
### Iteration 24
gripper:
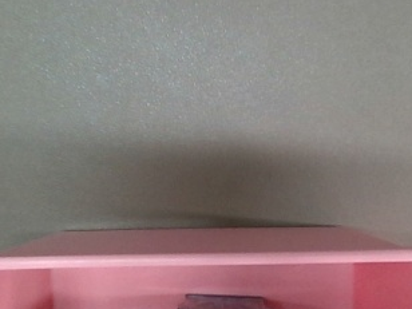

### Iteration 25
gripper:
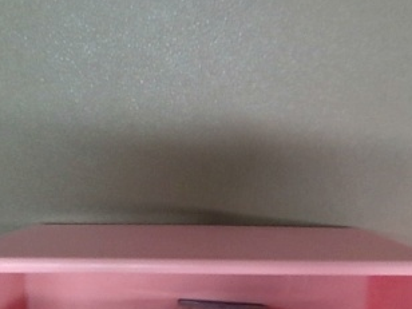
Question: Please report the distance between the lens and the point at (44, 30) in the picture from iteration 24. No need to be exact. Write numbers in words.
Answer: Twenty-one centimetres


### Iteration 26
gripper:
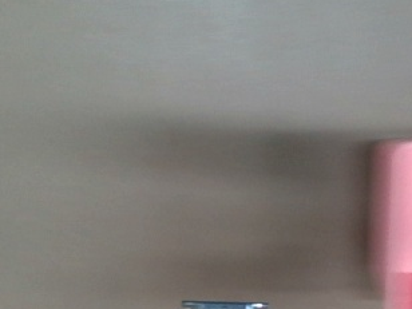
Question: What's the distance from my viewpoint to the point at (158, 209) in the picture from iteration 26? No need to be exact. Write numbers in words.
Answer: Thirty-five centimetres


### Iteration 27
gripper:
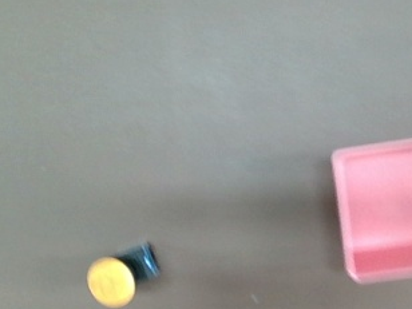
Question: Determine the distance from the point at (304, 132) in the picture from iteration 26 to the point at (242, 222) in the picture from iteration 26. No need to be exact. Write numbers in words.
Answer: Seven centimetres

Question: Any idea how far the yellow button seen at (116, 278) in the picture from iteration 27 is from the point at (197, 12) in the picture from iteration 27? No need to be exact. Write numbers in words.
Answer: Twenty-five centimetres

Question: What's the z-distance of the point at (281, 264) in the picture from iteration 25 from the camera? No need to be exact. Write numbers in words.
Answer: Twelve centimetres

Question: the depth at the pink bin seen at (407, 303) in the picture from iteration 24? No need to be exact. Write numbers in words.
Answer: Seventeen centimetres

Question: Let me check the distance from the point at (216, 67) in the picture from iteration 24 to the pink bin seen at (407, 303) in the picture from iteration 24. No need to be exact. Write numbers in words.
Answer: Eleven centimetres

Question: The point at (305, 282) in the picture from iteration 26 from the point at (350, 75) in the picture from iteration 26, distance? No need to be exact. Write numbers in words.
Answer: Fourteen centimetres

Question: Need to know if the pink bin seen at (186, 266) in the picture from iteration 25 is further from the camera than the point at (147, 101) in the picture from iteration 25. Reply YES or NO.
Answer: NO

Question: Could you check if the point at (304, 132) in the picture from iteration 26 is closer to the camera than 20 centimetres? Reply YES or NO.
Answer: NO

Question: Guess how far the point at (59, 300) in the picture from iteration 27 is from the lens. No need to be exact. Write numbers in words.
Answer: Fifty-two centimetres

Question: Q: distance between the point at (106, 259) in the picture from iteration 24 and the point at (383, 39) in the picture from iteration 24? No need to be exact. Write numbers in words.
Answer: Fourteen centimetres

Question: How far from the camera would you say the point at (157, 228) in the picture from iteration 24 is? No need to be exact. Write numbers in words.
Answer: Twenty-two centimetres

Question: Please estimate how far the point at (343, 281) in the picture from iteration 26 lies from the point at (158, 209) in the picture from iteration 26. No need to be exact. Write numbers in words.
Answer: Fourteen centimetres

